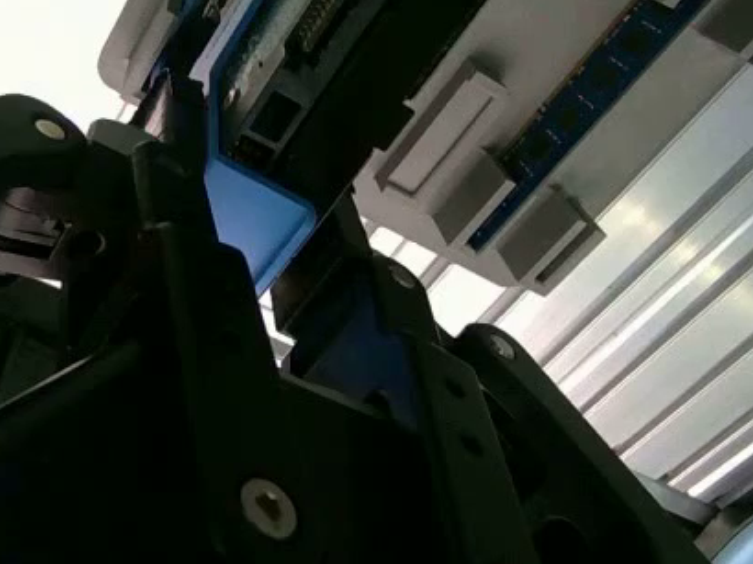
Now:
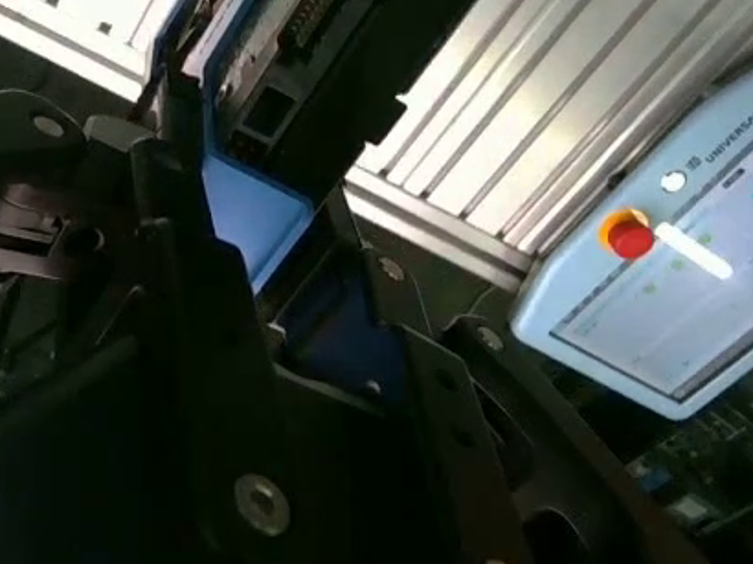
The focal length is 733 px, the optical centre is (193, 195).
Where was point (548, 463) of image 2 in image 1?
on the gripper
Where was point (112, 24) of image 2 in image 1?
hidden
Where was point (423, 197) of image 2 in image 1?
hidden
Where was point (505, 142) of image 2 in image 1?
[692, 362]
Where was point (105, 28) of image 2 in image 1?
hidden
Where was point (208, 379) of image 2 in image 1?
on the gripper
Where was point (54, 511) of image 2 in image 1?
on the gripper
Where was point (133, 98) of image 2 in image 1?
hidden
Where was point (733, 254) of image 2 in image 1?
out of view
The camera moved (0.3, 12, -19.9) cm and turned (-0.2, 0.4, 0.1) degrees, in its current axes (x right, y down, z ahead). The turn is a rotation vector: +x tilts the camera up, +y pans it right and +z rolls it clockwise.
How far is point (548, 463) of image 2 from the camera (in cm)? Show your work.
In image 1: it moves with the camera, so can't triangulate
Depth by eye ~ 9.9 cm
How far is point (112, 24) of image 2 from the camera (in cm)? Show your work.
In image 1: hidden, so can't triangulate
Depth by eye ~ 50.9 cm
